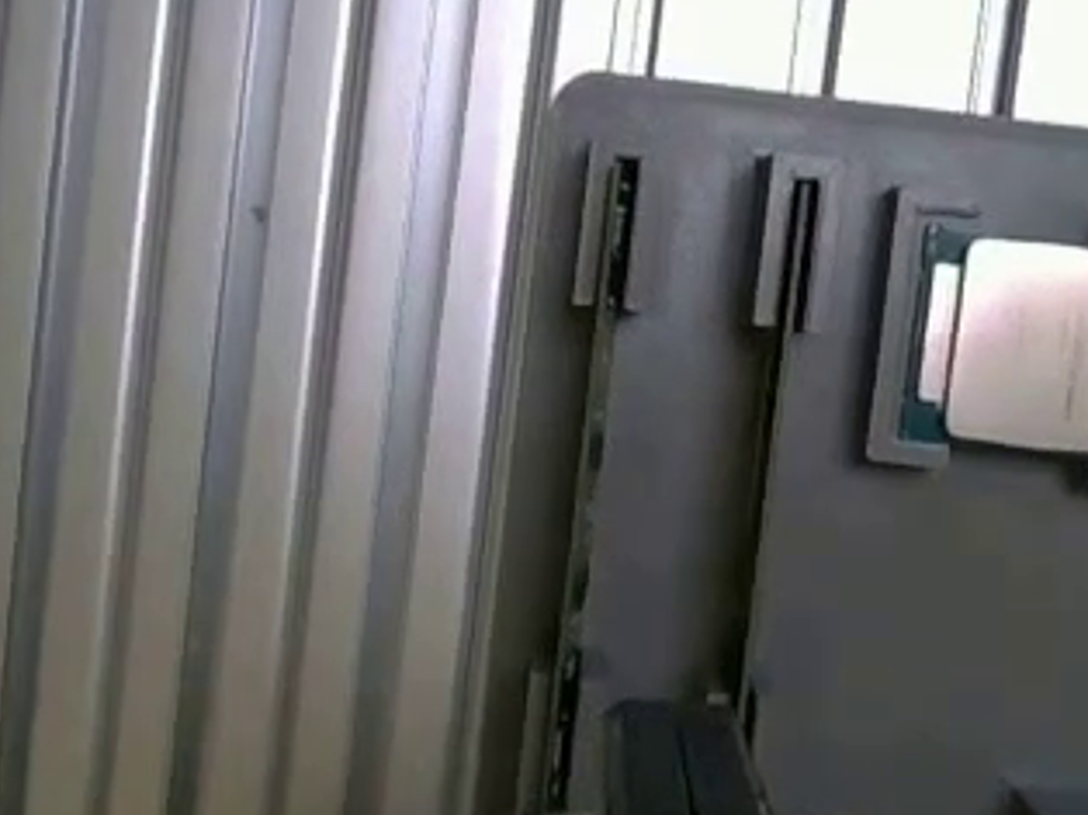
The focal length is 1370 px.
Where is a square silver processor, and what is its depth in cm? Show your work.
Location: (1041, 376)
Endpoints: (1039, 450), (1067, 248)
Size in the image = sqrt((1067 - 1039)^2 + (450 - 248)^2) = 204 px
Real size: about 4.2 cm
Depth = focal length * real size / size in the image = 1370 * 4.2 / 204 = 28.2 cm
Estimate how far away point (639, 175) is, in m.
0.269
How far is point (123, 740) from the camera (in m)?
0.305
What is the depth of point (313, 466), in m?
0.303
